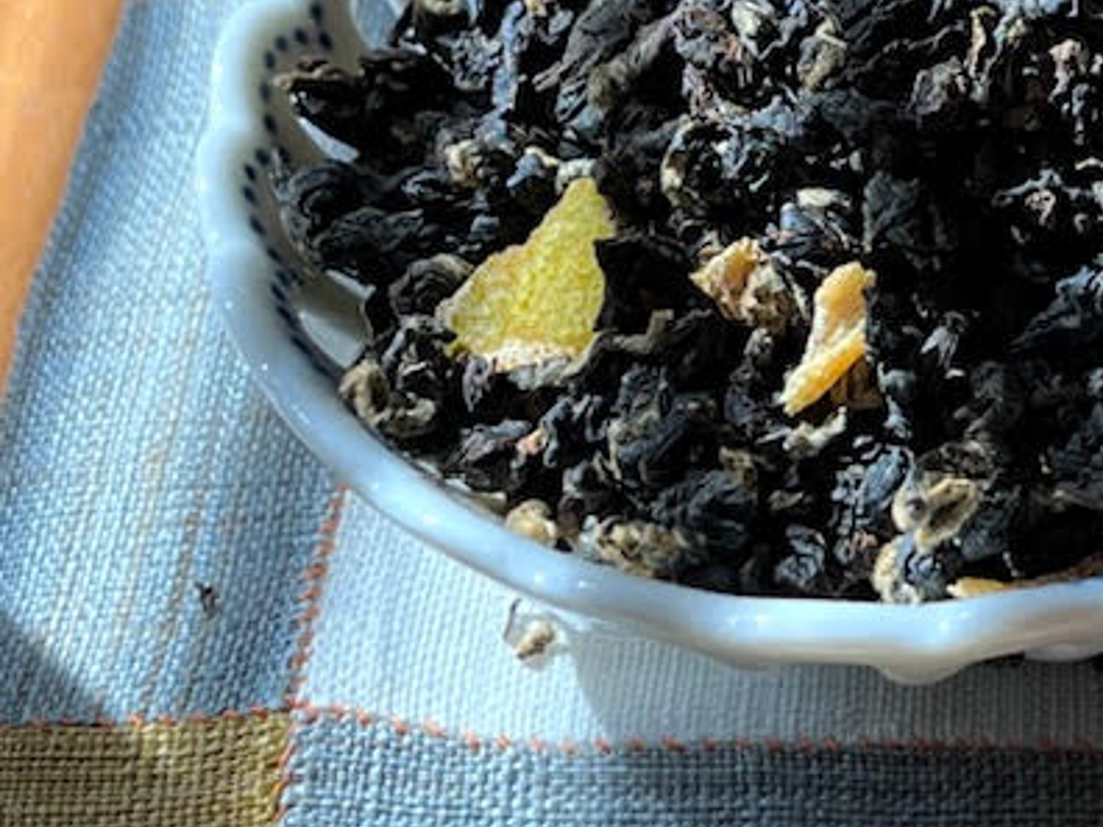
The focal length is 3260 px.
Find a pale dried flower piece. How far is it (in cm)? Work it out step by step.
Position in the image: (831, 338)
Edges: (795, 413), (859, 263)
Size in the image = sqrt((859 - 795)**2 + (413 - 263)**2) = 163 px
Actual size ~ 1.2 cm
Distance = focal length * actual size / size in the image = 3260 * 1.2 / 163 = 24.0 cm
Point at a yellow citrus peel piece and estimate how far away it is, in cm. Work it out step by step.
Position in the image: (538, 290)
Edges: (483, 355), (605, 201)
Size in the image = sqrt((605 - 483)**2 + (355 - 201)**2) = 196 px
Actual size ~ 1.5 cm
Distance = focal length * actual size / size in the image = 3260 * 1.5 / 196 = 24.9 cm
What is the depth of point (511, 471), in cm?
23.7
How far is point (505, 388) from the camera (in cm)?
24.0
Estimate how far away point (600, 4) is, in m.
0.254
